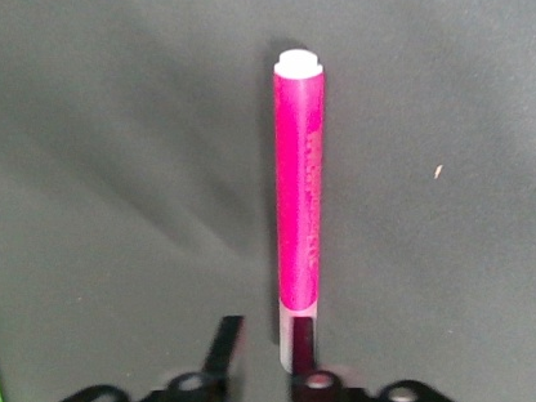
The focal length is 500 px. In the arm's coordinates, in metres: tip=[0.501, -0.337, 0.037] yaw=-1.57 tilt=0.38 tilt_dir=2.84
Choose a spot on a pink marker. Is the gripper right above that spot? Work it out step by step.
Pink marker: pixel (298, 71)
Going straight down, the gripper lands at: (283, 304)
Offset right in the image ≈ 0.007 m
Offset up in the image ≈ 0.091 m
Image right, in the arm's axes = (cos(yaw), sin(yaw)) = (cos(-1.57), sin(-1.57)) = (0.001, -1.000)
Image up, in the arm's axes = (-sin(yaw), cos(yaw)) = (1.000, 0.001)
Move = offset right · image right + offset up · image up = 0.007 · (0.001, -1.000) + 0.091 · (1.000, 0.001) = (0.091, -0.007) m
New position = tip + move = (0.501, -0.337) + (0.091, -0.007) = (0.592, -0.344) m
Length of the move = √(0.091² + (-0.007)²) = 0.091 m
Lined up (within 0.02 m)? 0.091 ≥ 0.02, so no
